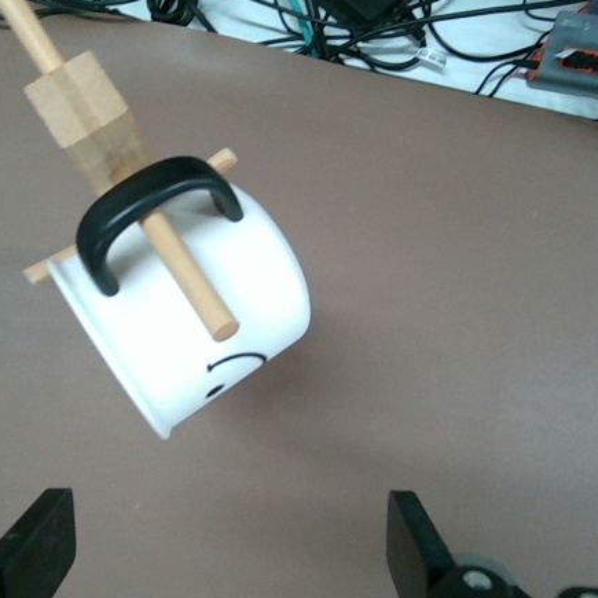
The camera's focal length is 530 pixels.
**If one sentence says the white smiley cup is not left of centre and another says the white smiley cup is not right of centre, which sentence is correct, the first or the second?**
the second

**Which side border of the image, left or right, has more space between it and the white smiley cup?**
right

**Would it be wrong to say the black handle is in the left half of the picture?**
no

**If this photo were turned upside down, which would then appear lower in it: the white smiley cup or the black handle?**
the black handle

